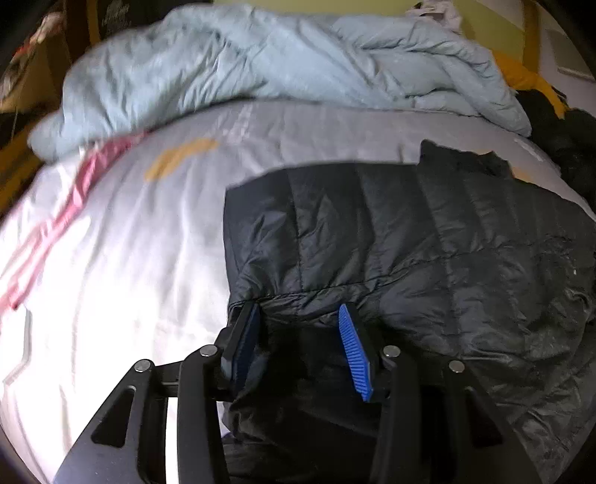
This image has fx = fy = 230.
Of the crumpled pale blue duvet located at (x=260, y=63) and the spot at (x=437, y=291), the one with the larger depth is the crumpled pale blue duvet located at (x=260, y=63).
The black quilted puffer jacket located at (x=409, y=238) appears at a camera distance of 11.9 centimeters.
The camera is separated from the spot at (x=360, y=288) by 11.2 centimeters.
The camera is separated from the spot at (x=339, y=321) by 10.6 centimeters.
